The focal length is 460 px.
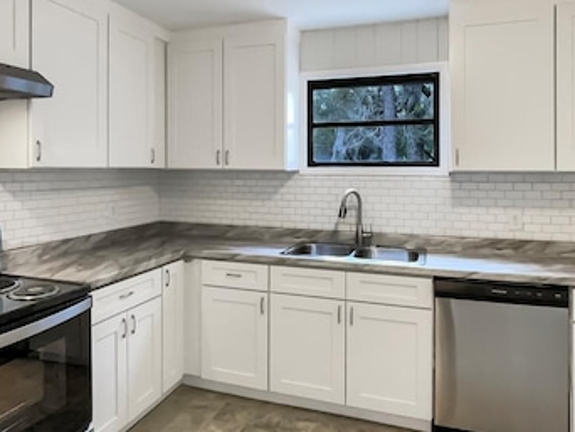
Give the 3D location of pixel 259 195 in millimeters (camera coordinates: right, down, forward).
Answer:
(-218, -166, 3566)

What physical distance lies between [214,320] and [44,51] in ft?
6.02

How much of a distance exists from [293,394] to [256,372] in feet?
0.86

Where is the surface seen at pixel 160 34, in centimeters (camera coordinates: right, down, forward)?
(-91, -131, 325)

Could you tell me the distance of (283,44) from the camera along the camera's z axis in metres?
3.09

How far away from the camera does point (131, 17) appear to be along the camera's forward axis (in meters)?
2.94

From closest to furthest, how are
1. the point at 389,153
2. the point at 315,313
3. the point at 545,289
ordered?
the point at 545,289 < the point at 315,313 < the point at 389,153

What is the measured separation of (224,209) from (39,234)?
4.51 ft

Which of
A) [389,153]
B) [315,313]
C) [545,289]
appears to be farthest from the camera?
[389,153]

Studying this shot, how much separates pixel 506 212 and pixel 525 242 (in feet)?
0.70

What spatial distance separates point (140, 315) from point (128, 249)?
2.02ft

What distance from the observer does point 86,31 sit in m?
2.57

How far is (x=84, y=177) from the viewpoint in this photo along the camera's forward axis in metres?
3.06

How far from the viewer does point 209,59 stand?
129 inches

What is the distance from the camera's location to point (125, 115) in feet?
9.68

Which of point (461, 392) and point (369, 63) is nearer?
point (461, 392)

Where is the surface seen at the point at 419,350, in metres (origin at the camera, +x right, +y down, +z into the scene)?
(0.72, 0.73, 2.60)

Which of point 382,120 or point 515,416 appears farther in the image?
point 382,120

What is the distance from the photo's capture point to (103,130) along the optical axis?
9.05 feet

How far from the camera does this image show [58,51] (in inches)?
93.9

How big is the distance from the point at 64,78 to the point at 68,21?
0.31 metres

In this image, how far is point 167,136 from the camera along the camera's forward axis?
3424mm

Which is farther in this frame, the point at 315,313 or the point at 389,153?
the point at 389,153
